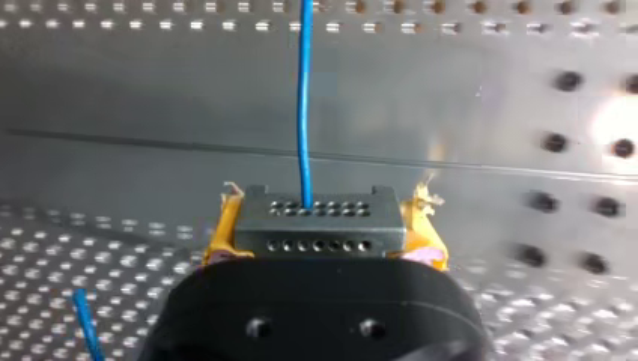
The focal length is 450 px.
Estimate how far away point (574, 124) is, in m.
0.225
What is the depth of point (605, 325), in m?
0.239
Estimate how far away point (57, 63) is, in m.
0.290
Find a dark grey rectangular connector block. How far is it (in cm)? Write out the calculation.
Location: (351, 226)
Endpoints: (238, 221), (402, 221)
Size in the image = 402 − 238 = 164 px
True size ≈ 4.1 cm
Depth = focal length × true size / size in the image = 450 × 4.1 / 164 = 11.2 cm
